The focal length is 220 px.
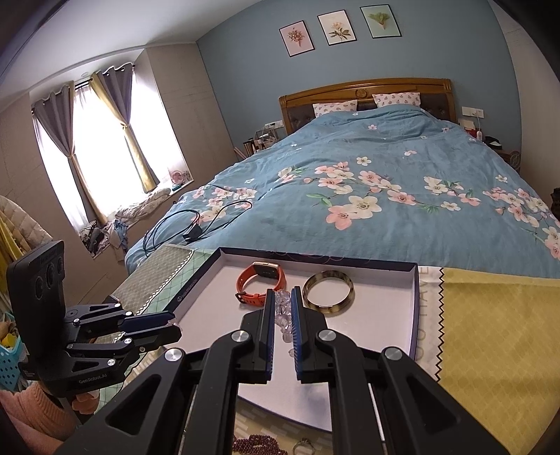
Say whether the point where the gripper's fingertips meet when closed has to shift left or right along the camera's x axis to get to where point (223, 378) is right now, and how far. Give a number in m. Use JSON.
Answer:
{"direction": "left", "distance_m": 0.019}

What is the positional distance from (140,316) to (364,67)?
2322 mm

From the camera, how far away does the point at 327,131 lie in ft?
4.740

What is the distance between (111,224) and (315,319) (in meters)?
2.341

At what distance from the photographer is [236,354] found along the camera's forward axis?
2.76 inches

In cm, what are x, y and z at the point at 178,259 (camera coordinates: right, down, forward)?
(-22.0, 3.6, 42.2)

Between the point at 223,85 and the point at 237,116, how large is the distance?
1.643 feet

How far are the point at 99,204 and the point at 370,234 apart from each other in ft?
8.210

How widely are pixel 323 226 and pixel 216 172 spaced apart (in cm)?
247.8

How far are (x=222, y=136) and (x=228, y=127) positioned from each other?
160 millimetres

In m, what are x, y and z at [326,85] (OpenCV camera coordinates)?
(0.454, -1.586, 1.723)

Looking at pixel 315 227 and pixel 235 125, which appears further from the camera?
pixel 235 125

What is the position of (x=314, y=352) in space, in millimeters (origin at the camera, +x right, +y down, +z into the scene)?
(13, 42, 74)

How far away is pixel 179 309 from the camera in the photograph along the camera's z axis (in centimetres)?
27.9

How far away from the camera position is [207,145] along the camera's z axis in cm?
240.3

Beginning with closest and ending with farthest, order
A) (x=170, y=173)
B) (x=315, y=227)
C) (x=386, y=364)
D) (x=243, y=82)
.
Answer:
(x=386, y=364)
(x=315, y=227)
(x=243, y=82)
(x=170, y=173)

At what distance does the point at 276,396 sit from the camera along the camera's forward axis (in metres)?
0.166

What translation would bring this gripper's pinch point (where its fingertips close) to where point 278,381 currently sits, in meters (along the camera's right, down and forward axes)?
(-0.003, 0.099, 0.049)

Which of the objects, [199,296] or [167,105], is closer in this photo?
[199,296]

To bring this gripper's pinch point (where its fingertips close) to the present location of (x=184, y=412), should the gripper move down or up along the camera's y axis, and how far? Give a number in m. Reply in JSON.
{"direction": "down", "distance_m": 0.021}

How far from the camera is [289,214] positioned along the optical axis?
0.539 metres

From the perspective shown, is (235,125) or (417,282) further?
(235,125)

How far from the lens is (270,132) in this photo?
7.718 feet

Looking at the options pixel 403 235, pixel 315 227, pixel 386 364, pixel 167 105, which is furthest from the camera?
pixel 167 105

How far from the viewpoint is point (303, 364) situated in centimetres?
6.7

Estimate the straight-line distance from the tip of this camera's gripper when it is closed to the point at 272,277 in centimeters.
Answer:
16.5

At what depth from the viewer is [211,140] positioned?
243.3 centimetres
